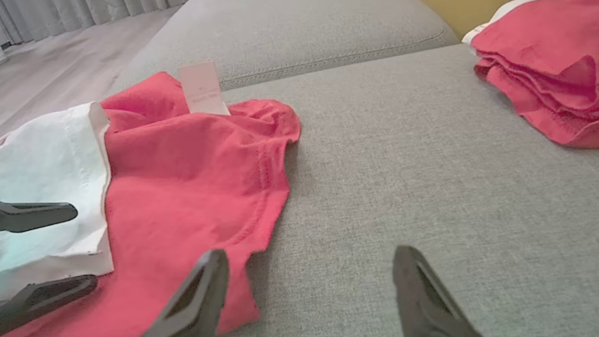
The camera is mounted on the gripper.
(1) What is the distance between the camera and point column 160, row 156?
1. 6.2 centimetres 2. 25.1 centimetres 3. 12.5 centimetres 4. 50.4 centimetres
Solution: 2
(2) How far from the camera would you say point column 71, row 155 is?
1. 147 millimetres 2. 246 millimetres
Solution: 2
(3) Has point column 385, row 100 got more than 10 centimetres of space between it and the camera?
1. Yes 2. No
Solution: 1
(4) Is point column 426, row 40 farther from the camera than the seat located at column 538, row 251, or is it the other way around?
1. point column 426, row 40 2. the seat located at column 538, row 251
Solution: 1
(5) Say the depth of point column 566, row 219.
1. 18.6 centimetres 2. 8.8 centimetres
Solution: 1
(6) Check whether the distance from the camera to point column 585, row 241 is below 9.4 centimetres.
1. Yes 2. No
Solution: 2
